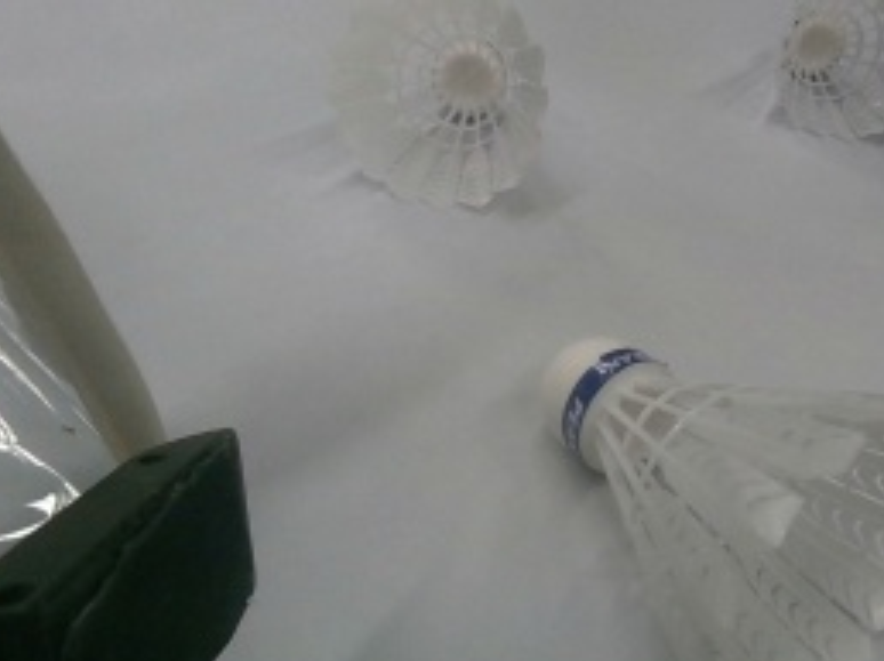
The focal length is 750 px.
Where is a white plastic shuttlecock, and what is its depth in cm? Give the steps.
Pixel: (440, 97)
Opposite edges: (334, 102), (546, 102)
Apparent span = 546 - 334 = 212 px
Actual span ≈ 6.4 cm
Distance = focal length · actual span / apparent span = 750 · 6.4 / 212 = 22.6 cm
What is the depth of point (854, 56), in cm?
30.0
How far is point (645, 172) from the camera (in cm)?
26.6
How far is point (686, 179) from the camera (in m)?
0.267
